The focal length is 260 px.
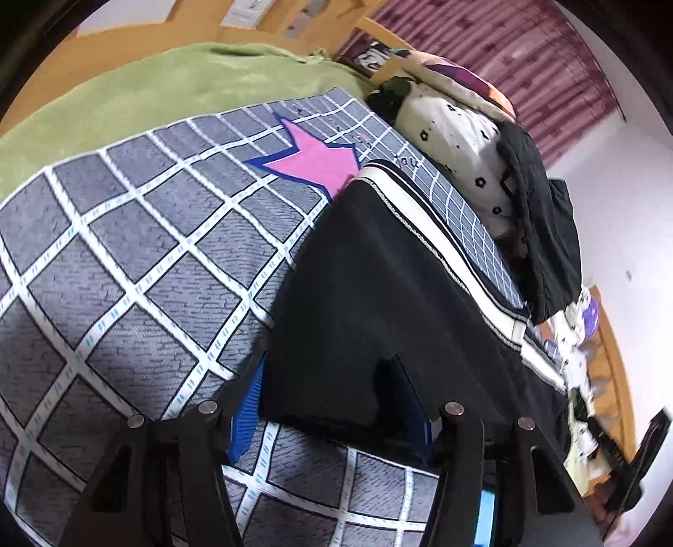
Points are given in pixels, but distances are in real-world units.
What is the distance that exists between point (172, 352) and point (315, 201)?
0.150 meters

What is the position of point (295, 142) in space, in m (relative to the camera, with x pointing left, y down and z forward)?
(0.036, -0.146, 0.221)

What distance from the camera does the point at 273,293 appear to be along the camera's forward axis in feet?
0.424

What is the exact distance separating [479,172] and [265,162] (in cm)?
51.4

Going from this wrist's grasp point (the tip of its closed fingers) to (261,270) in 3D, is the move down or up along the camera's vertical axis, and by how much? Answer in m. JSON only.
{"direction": "up", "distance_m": 0.046}

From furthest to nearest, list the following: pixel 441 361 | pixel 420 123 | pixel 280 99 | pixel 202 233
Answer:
1. pixel 420 123
2. pixel 280 99
3. pixel 441 361
4. pixel 202 233

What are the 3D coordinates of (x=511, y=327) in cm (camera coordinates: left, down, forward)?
(-21.7, 4.3, 25.9)

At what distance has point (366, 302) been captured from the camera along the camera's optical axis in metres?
0.142

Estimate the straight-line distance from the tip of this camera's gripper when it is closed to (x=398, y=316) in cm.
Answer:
4.9

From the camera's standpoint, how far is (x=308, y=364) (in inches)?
4.35

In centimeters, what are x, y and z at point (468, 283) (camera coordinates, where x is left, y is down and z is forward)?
(-14.2, -0.9, 24.5)

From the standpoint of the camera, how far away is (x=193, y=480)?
44 mm

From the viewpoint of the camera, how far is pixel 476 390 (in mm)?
174

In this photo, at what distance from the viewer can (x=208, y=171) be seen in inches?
5.34

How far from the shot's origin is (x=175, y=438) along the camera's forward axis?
0.061 meters

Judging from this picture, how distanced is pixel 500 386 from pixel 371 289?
163 mm

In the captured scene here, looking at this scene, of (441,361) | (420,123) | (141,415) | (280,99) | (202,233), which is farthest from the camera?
(420,123)

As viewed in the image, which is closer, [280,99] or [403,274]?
[403,274]

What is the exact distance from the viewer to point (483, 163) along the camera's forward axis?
460 millimetres

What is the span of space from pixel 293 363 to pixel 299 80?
0.453 m

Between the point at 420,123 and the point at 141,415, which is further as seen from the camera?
the point at 420,123

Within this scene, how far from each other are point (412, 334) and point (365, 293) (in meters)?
0.040

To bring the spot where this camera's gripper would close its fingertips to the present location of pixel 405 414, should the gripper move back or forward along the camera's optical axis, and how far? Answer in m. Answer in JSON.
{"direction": "back", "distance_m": 0.040}

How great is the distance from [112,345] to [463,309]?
0.760 ft

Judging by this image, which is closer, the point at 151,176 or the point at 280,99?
the point at 151,176

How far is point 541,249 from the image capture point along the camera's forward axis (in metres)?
0.460

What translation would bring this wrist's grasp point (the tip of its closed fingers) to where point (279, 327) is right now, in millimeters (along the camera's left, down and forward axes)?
(24, -18, -12)
